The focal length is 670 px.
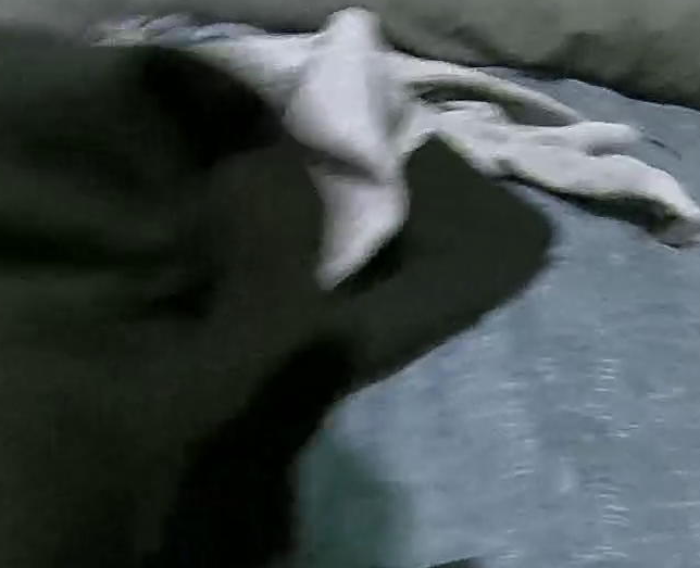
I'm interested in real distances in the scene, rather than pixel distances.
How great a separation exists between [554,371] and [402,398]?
0.088m

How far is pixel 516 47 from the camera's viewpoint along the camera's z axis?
2.322 feet

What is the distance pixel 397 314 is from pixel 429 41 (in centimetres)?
47.7

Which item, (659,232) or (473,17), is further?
(473,17)

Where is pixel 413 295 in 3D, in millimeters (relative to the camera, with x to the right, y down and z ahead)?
(34, 5, 354)

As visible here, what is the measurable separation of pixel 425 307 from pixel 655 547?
16.5 cm

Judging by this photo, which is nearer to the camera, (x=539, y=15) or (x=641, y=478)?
(x=641, y=478)

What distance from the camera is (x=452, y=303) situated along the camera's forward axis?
36.2cm

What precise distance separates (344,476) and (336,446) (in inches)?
0.63

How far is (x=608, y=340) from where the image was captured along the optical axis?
36.2 centimetres

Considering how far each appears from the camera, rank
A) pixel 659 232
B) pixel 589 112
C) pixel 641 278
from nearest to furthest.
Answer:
pixel 641 278, pixel 659 232, pixel 589 112

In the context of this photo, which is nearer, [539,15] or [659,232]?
[659,232]

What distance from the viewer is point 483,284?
1.244ft

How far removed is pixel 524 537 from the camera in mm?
253

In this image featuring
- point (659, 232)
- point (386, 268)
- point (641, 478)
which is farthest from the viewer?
point (659, 232)

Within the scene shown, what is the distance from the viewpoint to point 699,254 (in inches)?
18.10

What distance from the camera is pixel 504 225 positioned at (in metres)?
0.421

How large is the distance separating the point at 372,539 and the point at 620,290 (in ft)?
0.815

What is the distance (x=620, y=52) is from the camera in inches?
27.47

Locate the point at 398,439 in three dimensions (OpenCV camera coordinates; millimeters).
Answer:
(22, 66, 287)

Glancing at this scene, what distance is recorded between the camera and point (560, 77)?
28.12 inches

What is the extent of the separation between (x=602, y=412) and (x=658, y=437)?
0.106 feet

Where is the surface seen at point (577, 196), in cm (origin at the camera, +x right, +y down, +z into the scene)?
(17.7, -7.5, 49.7)
